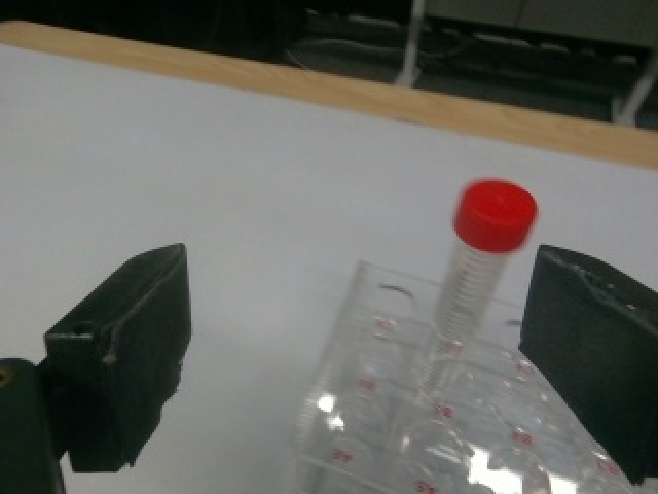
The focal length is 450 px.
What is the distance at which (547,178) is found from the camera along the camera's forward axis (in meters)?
0.34

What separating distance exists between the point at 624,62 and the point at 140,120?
2.06 m

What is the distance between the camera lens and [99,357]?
0.06 m

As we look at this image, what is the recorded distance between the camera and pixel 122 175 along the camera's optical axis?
0.33m

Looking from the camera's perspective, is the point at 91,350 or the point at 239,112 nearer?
the point at 91,350

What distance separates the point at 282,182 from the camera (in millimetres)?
326

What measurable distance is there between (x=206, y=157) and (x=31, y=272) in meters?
0.14

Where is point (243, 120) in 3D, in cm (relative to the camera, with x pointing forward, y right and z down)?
(38.0, -7.3, -10.8)

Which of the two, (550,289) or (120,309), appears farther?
(550,289)

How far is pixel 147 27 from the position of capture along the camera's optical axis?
1.39 m

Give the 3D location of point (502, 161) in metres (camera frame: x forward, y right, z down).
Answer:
(0.349, 0.134, -0.066)

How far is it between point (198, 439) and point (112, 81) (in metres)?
0.37

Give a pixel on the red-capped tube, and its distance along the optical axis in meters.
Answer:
(484, 268), 0.131 meters

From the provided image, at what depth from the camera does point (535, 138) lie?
1.335ft

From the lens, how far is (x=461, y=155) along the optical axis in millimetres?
353

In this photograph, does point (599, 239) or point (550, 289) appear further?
point (599, 239)

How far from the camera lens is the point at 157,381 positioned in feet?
0.25

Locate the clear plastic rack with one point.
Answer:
(410, 433)
